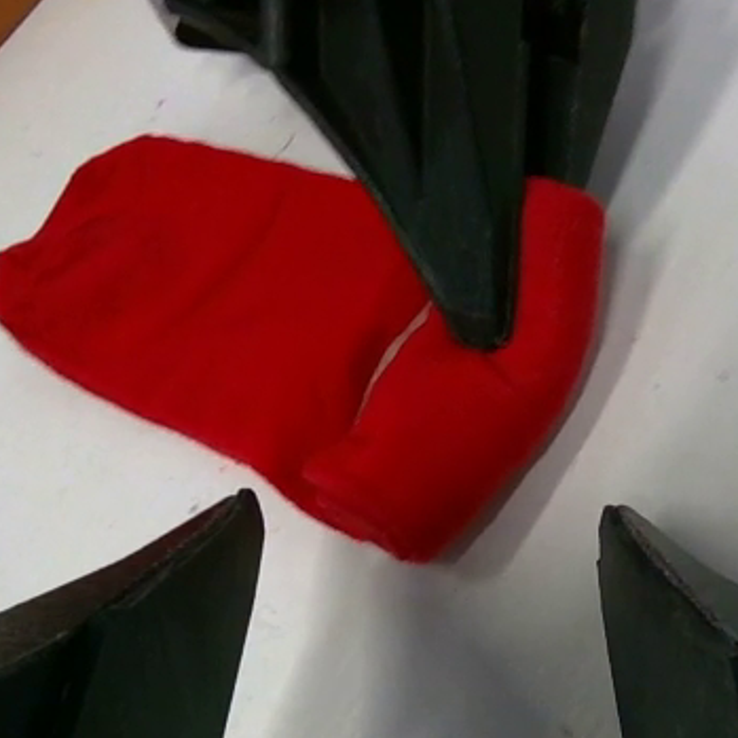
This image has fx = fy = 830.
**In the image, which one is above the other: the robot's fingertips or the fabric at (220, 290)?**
The fabric at (220, 290).

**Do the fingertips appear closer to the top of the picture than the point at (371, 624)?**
Yes.

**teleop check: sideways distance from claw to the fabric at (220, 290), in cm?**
Left 6.2 centimeters.

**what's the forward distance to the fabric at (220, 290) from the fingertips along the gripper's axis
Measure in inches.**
3.6 inches.

